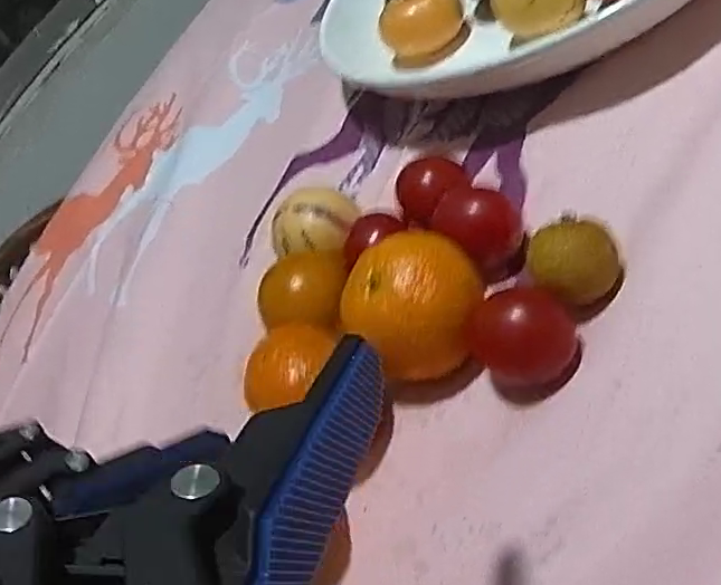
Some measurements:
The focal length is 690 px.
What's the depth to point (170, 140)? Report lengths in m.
It's roughly 0.497 meters from the lens.

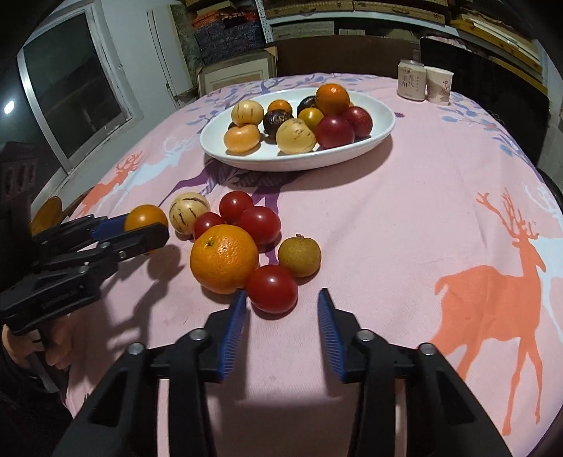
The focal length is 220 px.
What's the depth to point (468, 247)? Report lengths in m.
It's roughly 0.125 meters from the lens.

